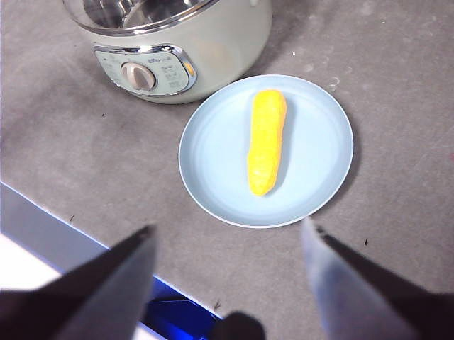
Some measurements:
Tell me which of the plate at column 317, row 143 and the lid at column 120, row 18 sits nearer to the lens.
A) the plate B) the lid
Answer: A
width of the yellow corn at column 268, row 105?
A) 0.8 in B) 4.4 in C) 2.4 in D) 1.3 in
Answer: D
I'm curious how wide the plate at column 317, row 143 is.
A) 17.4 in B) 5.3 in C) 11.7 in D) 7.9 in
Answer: D
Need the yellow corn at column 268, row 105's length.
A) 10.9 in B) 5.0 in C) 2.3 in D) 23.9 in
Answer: B
